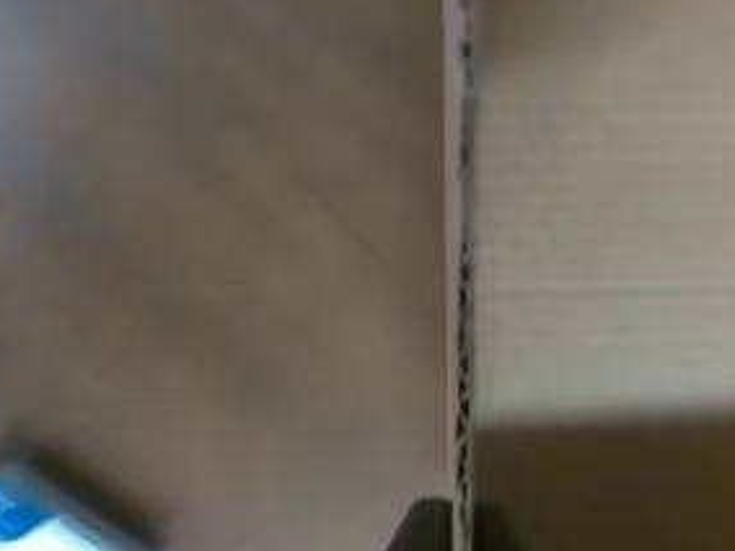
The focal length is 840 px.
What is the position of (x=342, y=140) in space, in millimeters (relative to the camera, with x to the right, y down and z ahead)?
(-6, -37, 228)

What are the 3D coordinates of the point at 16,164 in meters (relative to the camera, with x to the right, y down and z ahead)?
(-0.097, -0.032, 0.247)

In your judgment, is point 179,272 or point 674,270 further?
point 179,272

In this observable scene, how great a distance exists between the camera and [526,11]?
0.690ft

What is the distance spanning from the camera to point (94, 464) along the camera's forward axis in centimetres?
25.4

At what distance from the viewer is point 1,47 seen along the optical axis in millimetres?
243

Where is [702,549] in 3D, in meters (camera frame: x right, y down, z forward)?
(0.091, 0.075, 0.222)

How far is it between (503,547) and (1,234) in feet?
0.688

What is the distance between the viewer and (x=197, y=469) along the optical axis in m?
0.248

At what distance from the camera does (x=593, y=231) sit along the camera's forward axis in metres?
0.214

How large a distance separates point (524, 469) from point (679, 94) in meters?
0.107

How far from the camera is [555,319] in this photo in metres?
0.218

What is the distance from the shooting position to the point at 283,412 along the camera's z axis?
9.50 inches

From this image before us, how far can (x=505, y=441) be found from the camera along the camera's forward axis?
0.225m

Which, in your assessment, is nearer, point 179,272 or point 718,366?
point 718,366

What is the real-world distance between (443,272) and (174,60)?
9.4cm

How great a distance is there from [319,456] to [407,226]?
6.9 centimetres

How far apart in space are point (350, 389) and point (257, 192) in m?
0.060

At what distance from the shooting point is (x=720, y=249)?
0.210 meters

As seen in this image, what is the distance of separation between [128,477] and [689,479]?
0.516 ft
